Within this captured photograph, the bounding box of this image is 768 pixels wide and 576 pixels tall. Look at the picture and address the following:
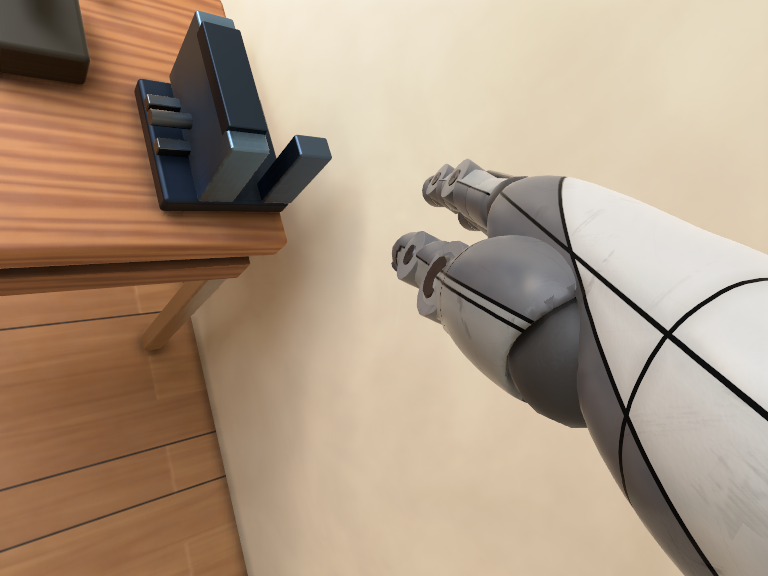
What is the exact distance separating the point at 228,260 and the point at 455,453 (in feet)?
1.699

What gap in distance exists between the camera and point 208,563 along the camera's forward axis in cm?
138.1

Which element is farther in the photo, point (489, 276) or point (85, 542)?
point (85, 542)

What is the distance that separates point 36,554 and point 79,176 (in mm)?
963

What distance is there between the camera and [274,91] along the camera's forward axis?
108.7 centimetres

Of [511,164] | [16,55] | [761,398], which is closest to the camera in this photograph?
[761,398]

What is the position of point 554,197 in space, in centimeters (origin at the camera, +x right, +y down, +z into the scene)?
(3.6, -1.9, 10.8)

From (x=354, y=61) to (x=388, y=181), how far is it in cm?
22.6

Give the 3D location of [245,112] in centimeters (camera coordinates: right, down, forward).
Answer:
(-19.7, -25.0, 72.3)

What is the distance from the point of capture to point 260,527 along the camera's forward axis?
133.5cm

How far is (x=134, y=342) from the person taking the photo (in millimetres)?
1473

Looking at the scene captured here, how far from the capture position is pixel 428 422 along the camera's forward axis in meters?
0.811

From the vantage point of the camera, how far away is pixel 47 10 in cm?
74.8

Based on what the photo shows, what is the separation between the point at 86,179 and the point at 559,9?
2.253 feet

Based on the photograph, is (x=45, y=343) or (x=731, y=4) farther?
(x=45, y=343)

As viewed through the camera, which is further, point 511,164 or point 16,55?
point 16,55

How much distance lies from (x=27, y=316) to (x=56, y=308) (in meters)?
0.068

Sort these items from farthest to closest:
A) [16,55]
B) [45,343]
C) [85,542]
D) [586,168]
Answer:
[45,343] > [85,542] > [16,55] > [586,168]

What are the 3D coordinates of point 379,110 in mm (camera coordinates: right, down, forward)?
(-7, -292, 835)

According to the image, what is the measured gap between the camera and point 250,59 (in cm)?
115.6

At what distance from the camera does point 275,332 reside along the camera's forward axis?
1.178 m

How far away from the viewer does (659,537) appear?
0.064 m

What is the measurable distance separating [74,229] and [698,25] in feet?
2.603
